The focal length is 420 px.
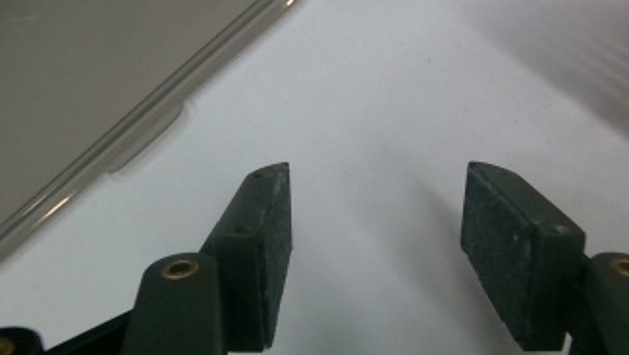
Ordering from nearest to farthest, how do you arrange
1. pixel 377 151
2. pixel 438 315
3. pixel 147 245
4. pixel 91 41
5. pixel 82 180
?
pixel 438 315
pixel 377 151
pixel 147 245
pixel 82 180
pixel 91 41

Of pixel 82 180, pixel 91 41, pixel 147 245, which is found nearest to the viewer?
pixel 147 245

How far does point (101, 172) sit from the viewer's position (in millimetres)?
184

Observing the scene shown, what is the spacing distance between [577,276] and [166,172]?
0.15 meters

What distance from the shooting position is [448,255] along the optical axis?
0.402ft

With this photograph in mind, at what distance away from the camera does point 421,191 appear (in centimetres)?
13.2

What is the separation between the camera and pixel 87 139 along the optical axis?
0.630ft

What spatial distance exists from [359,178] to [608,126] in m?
0.08

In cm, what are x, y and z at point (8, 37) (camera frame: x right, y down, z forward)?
(-17.2, -7.9, 24.8)

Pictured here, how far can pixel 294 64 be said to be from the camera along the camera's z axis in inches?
6.67

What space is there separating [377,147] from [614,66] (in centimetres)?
7.9

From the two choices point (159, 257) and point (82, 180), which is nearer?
point (159, 257)

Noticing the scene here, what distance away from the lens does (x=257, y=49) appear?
179mm

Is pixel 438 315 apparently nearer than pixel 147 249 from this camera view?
Yes

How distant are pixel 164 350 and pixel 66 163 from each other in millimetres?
167

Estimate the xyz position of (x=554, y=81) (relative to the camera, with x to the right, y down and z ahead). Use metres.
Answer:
(0.077, -0.031, 0.129)

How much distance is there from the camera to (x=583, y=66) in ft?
0.42

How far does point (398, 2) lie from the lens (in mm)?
162

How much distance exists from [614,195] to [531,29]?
63mm

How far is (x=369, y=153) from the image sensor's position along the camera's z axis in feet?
0.47

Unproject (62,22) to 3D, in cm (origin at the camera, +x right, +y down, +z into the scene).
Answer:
(-13.6, -8.4, 23.5)

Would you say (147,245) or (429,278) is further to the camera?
(147,245)
